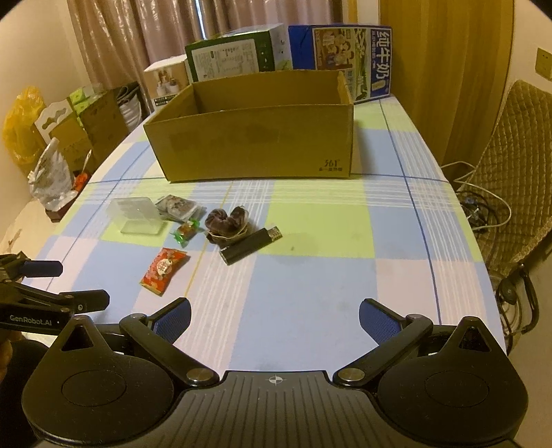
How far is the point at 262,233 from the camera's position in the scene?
1.099 ft

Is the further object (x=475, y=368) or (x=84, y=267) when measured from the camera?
(x=84, y=267)

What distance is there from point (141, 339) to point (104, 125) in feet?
4.862

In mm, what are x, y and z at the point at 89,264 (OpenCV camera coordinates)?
(-305, 43, 346)

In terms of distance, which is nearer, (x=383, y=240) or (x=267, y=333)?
(x=267, y=333)

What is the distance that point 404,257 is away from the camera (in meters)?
0.294

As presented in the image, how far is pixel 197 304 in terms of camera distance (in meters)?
0.287

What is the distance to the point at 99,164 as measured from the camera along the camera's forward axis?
107.7 cm

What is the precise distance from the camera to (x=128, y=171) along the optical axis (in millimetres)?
515

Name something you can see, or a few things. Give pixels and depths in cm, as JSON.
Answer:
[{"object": "blue carton", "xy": [348, 59], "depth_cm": 49.2}]

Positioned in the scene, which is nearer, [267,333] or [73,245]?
[267,333]

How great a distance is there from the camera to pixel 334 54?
470 mm

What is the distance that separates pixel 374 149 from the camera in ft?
1.489

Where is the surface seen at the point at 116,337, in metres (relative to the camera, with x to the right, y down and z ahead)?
(-0.055, 0.034, 0.072)

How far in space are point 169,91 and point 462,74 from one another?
35.27 inches

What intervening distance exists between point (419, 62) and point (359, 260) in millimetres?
701

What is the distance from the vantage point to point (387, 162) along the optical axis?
1.384 feet

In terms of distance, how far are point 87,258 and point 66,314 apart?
257mm
